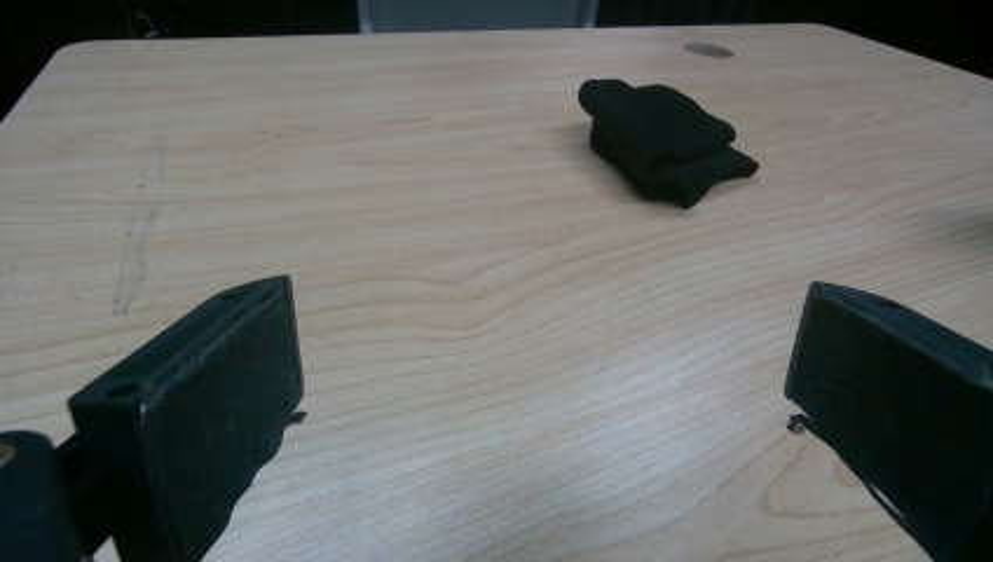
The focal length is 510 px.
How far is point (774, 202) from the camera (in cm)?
27.7
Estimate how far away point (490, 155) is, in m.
0.29
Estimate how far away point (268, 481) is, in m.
0.14
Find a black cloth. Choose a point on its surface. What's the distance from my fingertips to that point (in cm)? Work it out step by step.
Where the fingertips would meet: pixel (539, 315), depth: about 11.4 cm
Black cloth: pixel (656, 134), depth: about 27.0 cm
Forward = object depth - fingertip depth = 27.0 - 11.4 = 15.6 cm
Right of the fingertips: about 7.6 cm
Down from the fingertips: about -8.6 cm
Distance = sqrt(forward^2 + right^2 + down^2) = sqrt(15.6^2 + 7.6^2 + (-8.6)^2) = 19.4 cm
